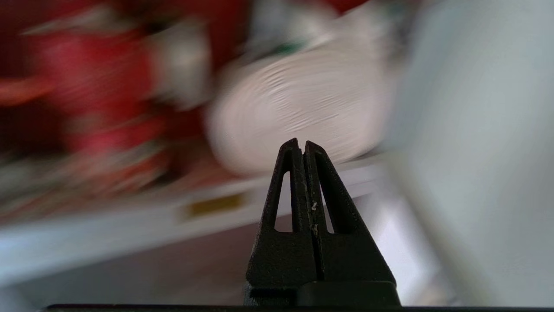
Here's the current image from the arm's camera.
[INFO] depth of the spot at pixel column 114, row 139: 13.5 inches
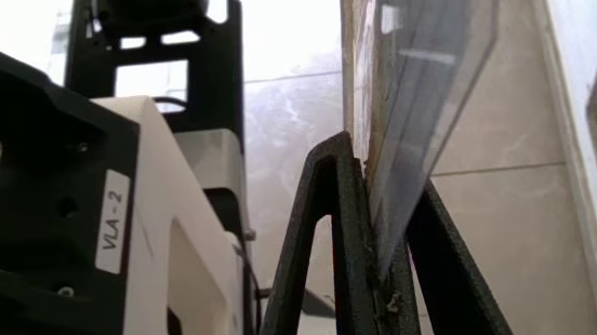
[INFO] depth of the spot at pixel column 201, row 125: 21.6 inches
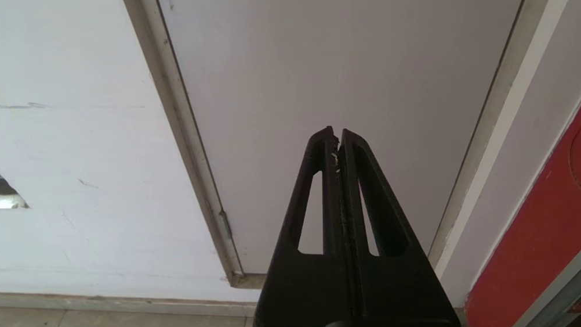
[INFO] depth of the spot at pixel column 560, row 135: 22.0 inches
